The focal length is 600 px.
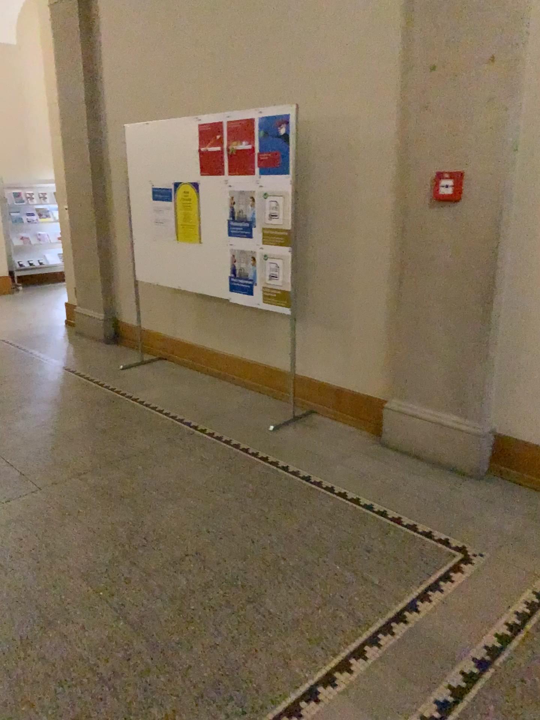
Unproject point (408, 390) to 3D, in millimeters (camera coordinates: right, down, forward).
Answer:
(791, 221, 3393)

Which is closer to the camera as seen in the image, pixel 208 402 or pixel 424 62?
pixel 424 62

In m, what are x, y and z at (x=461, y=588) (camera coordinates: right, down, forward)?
(0.74, 0.91, 2.31)

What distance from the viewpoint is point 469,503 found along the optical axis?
289 centimetres

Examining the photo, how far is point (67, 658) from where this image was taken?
77.6 inches

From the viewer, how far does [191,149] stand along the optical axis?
4.16 metres

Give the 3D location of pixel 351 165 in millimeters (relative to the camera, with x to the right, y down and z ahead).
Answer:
(488, -1099, 3521)

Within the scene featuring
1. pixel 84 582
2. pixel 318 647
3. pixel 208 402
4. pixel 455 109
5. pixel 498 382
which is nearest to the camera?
pixel 318 647

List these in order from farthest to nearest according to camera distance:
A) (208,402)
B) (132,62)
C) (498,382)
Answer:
(132,62) → (208,402) → (498,382)

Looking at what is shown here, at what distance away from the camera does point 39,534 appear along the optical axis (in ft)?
8.73

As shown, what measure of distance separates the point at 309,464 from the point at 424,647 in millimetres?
1387

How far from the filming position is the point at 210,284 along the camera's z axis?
422 cm

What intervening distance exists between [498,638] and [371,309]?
6.58 feet

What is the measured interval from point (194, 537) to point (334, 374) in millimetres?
1644

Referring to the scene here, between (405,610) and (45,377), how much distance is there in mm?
3539

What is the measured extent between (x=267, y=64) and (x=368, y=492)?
274 centimetres

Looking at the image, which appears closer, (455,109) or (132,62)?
(455,109)

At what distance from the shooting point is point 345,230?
367 cm

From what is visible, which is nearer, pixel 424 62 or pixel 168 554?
pixel 168 554

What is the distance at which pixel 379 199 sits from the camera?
3404mm

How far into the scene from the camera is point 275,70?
3.80 metres

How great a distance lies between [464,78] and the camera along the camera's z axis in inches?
111

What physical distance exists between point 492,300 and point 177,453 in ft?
6.29
